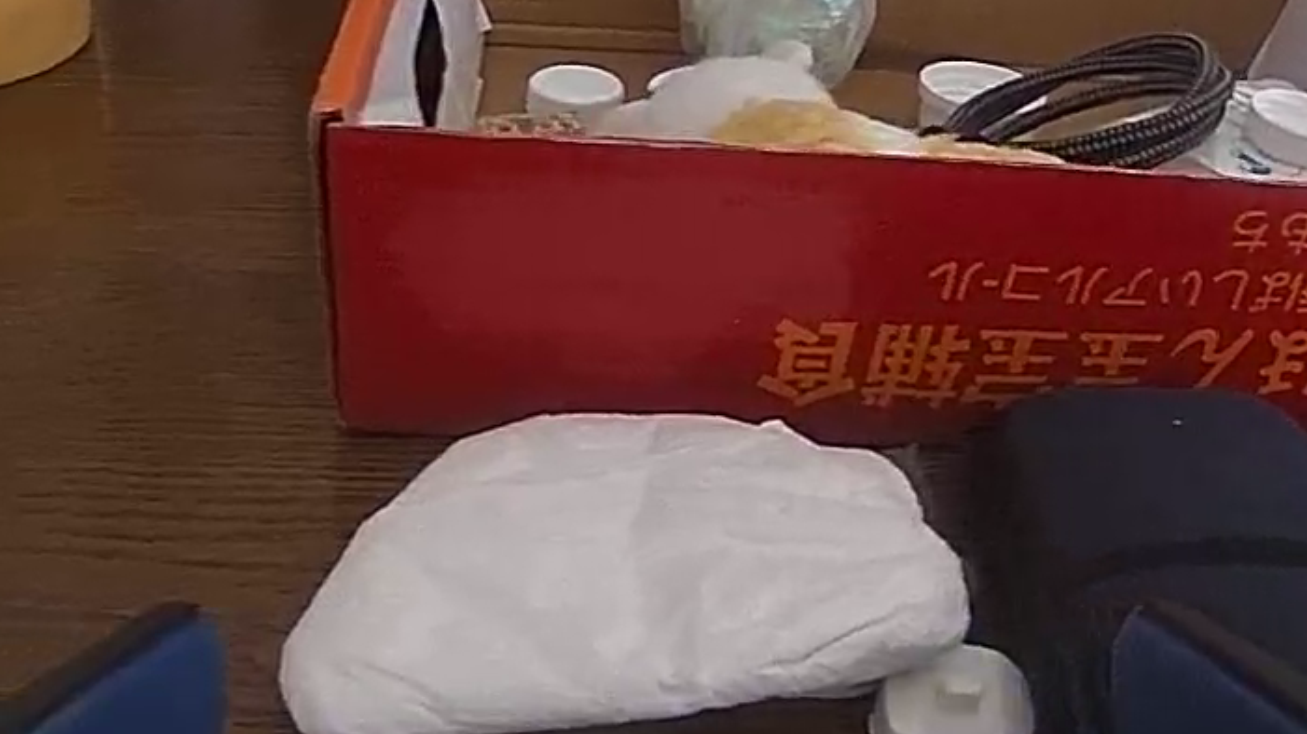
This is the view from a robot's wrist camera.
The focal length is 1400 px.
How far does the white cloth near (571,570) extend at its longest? 4.2 inches.
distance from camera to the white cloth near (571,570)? 9.1 inches.
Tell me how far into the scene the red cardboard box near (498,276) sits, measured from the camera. 10.5 inches.
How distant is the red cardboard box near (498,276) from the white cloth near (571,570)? 2.5 inches.
